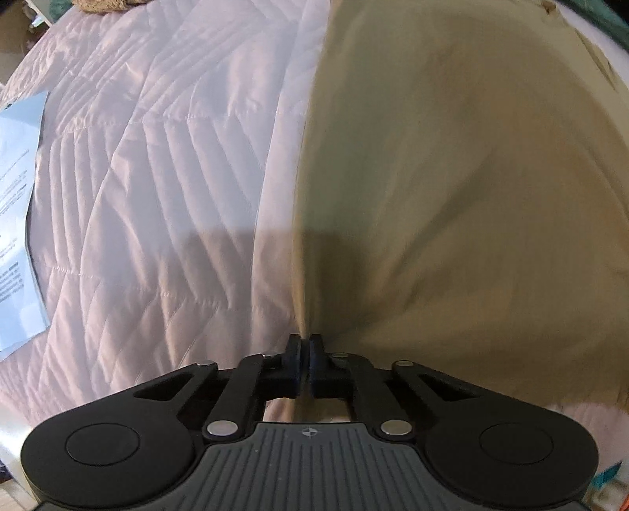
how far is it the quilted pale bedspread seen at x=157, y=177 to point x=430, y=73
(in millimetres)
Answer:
191
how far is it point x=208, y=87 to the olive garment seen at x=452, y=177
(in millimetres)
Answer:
179
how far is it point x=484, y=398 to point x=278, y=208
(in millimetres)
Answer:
139
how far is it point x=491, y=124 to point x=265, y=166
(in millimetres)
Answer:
146
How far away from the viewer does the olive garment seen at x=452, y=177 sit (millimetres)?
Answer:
145
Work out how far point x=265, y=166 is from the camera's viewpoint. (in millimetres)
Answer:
167
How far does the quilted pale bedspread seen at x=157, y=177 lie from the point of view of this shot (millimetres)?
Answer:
165
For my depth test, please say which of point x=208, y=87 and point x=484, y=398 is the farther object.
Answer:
point x=208, y=87
